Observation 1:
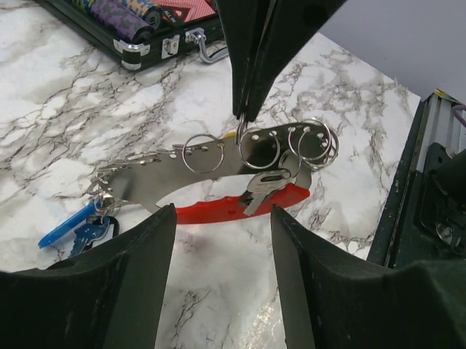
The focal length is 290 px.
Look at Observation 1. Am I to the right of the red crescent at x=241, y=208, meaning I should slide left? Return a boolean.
False
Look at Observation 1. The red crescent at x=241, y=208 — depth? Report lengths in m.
It's 0.205 m away.
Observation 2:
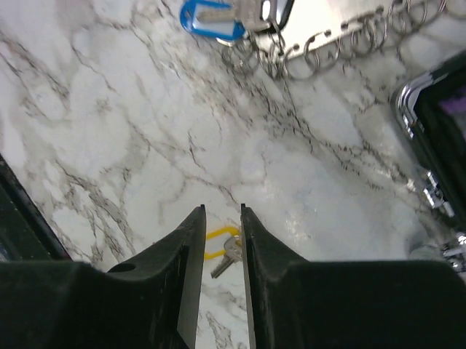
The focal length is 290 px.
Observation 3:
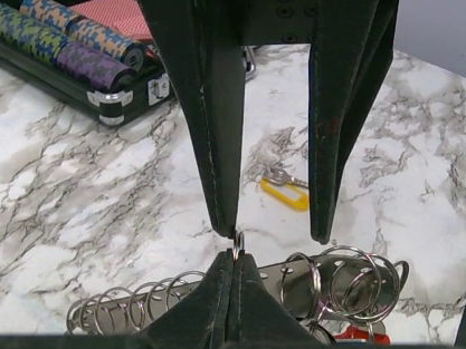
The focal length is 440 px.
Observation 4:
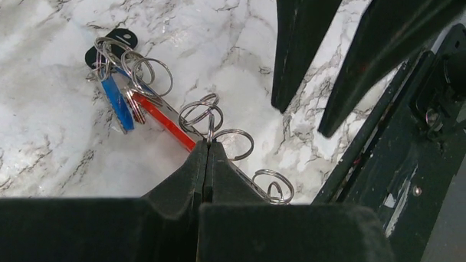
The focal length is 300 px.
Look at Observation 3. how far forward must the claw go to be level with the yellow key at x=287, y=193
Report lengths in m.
That'd be 0.172 m.
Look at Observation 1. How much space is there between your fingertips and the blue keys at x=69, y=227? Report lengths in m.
0.126 m.
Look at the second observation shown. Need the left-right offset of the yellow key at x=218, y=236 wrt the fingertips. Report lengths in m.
0.007 m to the left, roughly.
